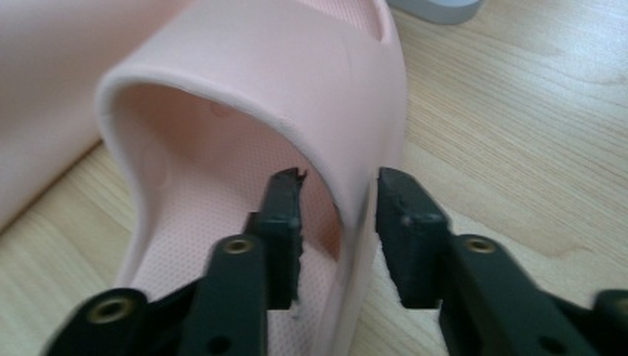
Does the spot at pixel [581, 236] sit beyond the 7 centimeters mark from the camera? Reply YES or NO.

YES

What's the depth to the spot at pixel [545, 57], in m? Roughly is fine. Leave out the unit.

0.18

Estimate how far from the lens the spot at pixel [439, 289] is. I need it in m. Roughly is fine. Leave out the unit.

0.07

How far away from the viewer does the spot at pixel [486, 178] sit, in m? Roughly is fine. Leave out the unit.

0.15

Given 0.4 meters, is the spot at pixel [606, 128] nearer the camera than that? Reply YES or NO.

YES

